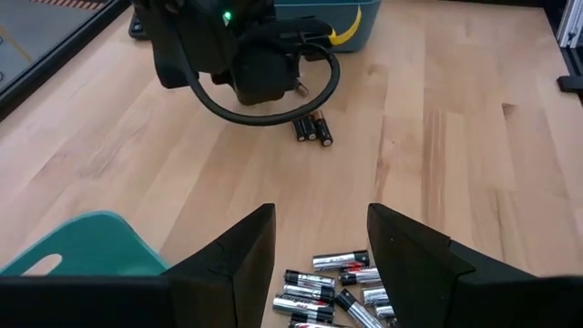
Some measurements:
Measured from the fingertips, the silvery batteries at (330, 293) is 15.8 centimeters away.
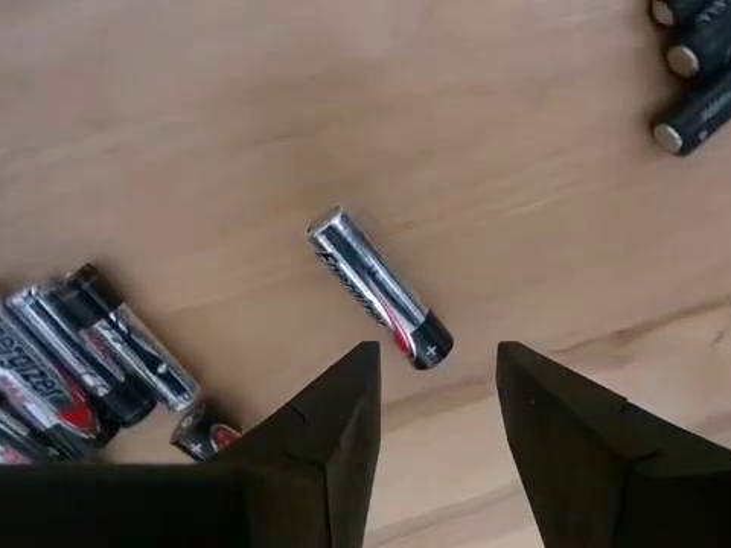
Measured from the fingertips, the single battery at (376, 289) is 2.6 centimeters away.
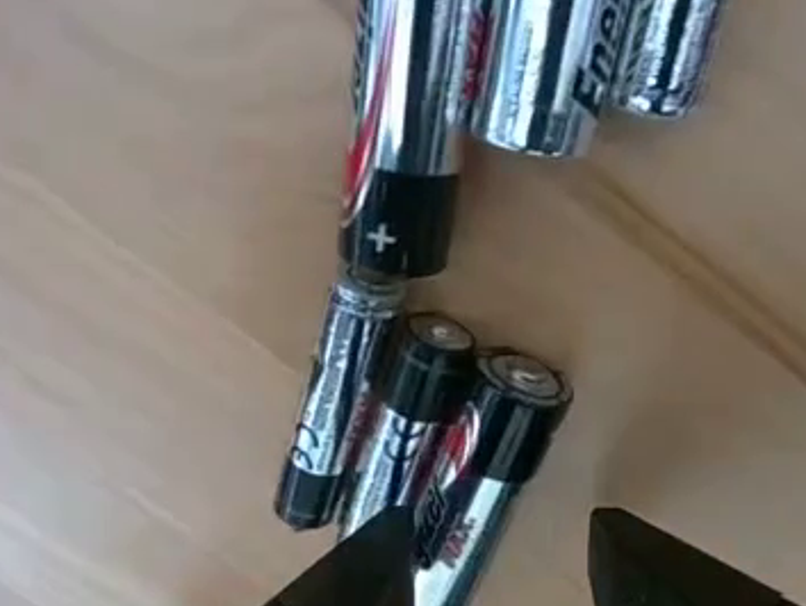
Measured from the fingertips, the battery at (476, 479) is 1.5 centimeters away.
